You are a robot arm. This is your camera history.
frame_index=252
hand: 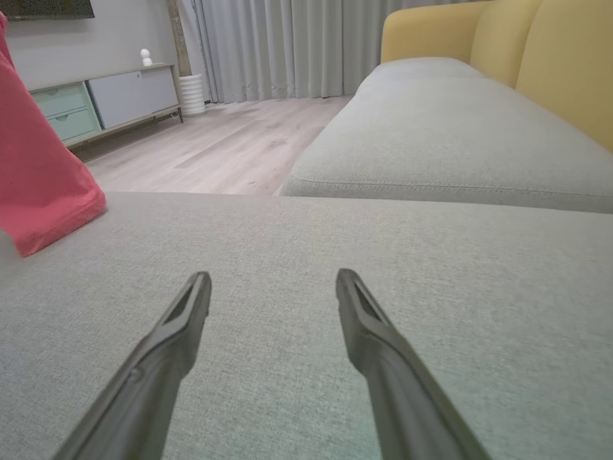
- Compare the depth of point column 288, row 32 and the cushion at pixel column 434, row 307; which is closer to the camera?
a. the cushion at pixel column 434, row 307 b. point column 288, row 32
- a. the cushion at pixel column 434, row 307
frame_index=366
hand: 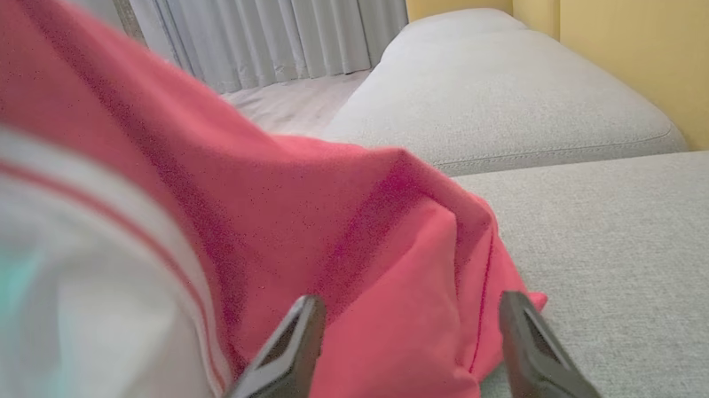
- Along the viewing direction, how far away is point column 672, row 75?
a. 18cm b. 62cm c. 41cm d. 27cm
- b. 62cm
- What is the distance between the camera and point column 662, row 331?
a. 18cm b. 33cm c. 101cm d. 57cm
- a. 18cm
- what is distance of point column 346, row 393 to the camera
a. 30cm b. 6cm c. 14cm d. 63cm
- c. 14cm
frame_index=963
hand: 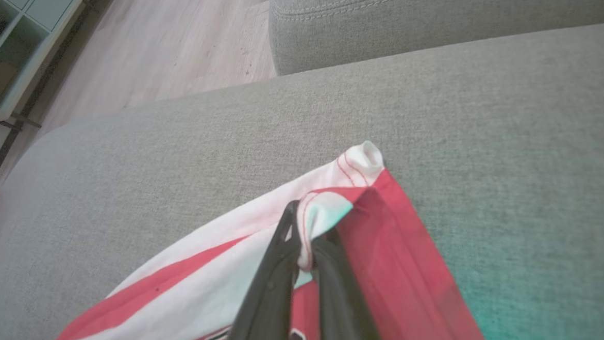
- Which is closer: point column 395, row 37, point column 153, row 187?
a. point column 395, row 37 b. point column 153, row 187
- b. point column 153, row 187
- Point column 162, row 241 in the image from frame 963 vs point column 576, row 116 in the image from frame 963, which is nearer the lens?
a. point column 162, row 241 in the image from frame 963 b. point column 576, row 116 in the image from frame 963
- b. point column 576, row 116 in the image from frame 963
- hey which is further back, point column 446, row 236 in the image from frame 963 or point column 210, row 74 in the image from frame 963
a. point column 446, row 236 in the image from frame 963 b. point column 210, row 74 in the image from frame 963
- b. point column 210, row 74 in the image from frame 963
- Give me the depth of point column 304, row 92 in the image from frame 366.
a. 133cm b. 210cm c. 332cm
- c. 332cm
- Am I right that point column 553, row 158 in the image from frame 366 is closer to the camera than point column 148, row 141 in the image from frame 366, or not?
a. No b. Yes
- a. No
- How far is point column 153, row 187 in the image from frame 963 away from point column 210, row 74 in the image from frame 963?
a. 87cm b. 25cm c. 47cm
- a. 87cm
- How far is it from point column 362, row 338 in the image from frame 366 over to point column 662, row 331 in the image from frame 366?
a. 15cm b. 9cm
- a. 15cm
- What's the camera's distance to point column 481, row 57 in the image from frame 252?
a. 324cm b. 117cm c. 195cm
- c. 195cm
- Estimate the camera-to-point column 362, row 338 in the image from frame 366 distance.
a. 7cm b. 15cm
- b. 15cm
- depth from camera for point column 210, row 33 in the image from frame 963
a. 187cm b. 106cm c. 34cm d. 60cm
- b. 106cm
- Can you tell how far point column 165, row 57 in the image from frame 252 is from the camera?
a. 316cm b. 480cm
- a. 316cm
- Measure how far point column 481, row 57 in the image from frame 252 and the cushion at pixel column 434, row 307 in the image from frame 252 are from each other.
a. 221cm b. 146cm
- a. 221cm
